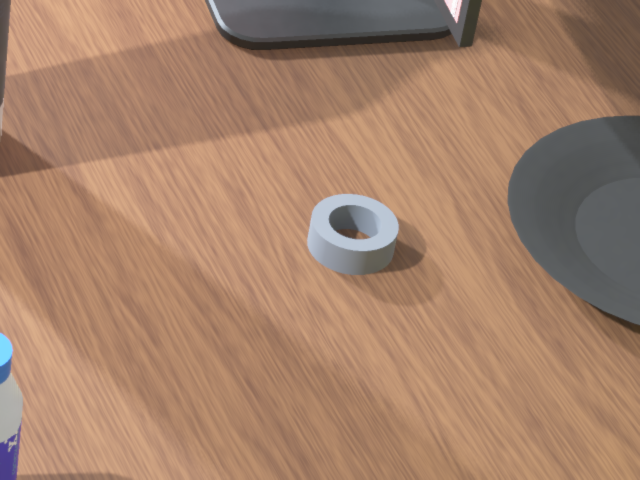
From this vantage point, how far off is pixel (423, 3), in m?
Pixel (423, 3) has a depth from the camera of 1.68 metres.
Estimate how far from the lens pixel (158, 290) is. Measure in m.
The estimated depth of pixel (158, 290) from the camera is 1.44 metres.
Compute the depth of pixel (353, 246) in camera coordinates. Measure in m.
Pixel (353, 246) has a depth from the camera of 1.46 metres.
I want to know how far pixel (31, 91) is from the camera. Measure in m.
The distance from the camera to pixel (31, 91) comes out to 1.57 metres.
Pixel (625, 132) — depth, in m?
Pixel (625, 132) has a depth from the camera of 1.59 metres.
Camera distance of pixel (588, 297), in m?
Pixel (588, 297) appears at a camera distance of 1.46 metres.
